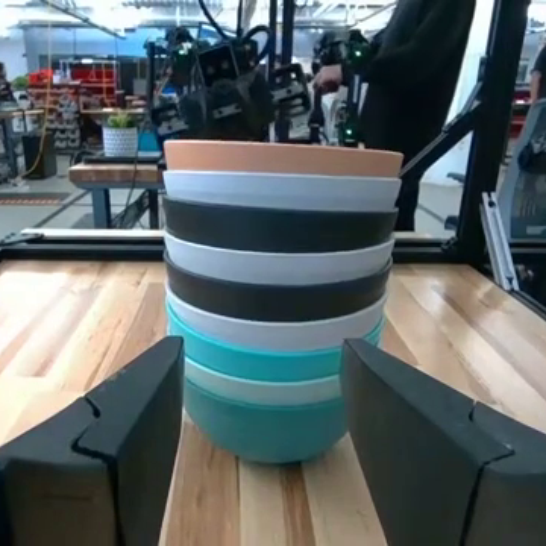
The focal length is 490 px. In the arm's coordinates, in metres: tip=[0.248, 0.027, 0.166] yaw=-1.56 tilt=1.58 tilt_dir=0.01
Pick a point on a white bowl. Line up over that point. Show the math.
White bowl: at (269, 190)
Spot straight below the gripper: below the image
Gap right in the image ≈ 0.010 m
Gap up in the image ≈ 0.145 m
Image right, in the arm's axes = (cos(yaw), sin(yaw)) = (cos(-1.56), sin(-1.56)) = (0.011, -1.000)
Image up, in the arm's axes = (-sin(yaw), cos(yaw)) = (1.000, 0.011)
Move = gap right × image right + gap up × image up = 0.010 × (0.011, -1.000) + 0.145 × (1.000, 0.011) = (0.145, -0.008) m
New position = tip + move = (0.248, 0.027) + (0.145, -0.008) = (0.393, 0.019) m
Distance to move = √(0.145² + (-0.008)²) = 0.145 m
Already lined up (within 0.02 m)? 0.145 ≥ 0.02, so no
